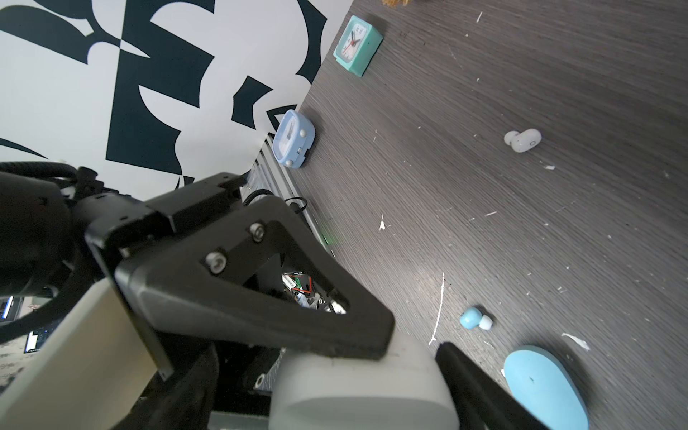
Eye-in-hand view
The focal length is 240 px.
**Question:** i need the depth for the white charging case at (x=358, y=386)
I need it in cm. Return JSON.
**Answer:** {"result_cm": 6.4}

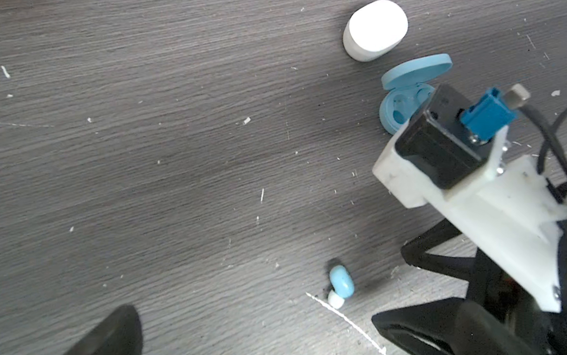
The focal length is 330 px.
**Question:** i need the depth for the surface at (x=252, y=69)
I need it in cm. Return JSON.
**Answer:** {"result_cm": 27.2}

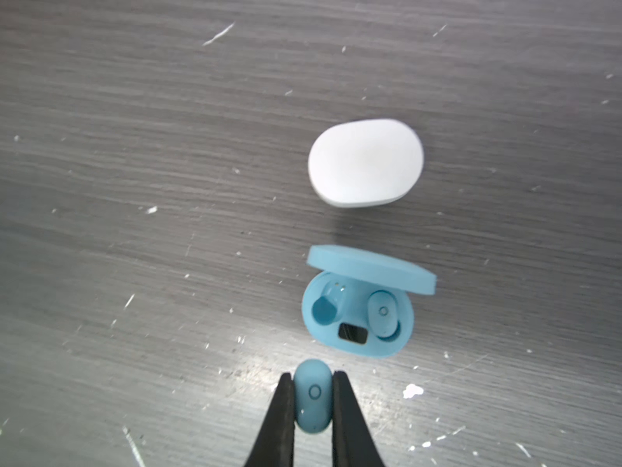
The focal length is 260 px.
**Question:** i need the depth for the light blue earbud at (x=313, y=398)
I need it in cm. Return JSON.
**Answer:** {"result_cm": 8.5}

